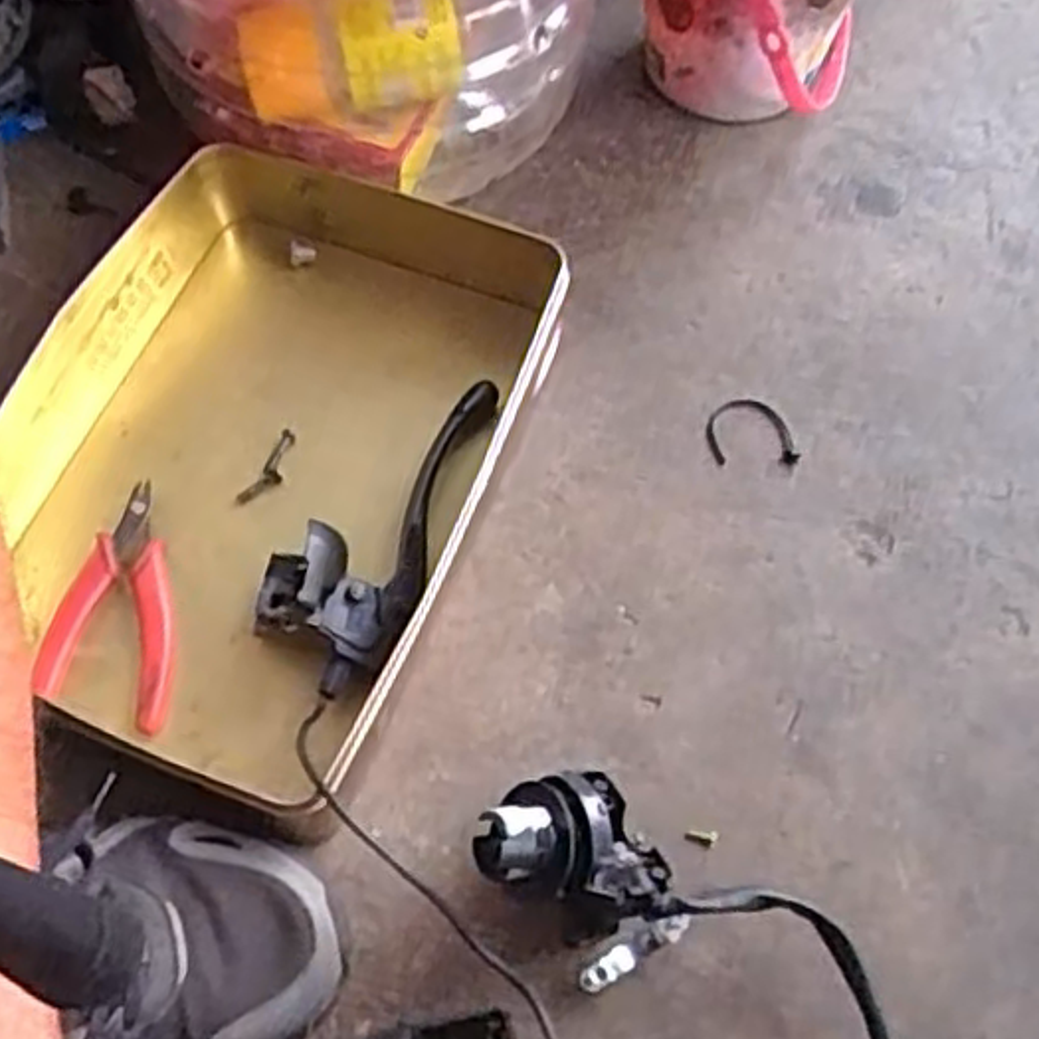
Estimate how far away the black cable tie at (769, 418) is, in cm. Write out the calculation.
Endpoints: (703, 434), (793, 434)
Real size ≈ 4.5 cm
Size in pixels = 793 − 703 = 90 px
Focal length ≈ 1160 px
Distance from the camera = focal length × real size / size in pixels = 1160 × 4.5 / 90 = 58.0 cm
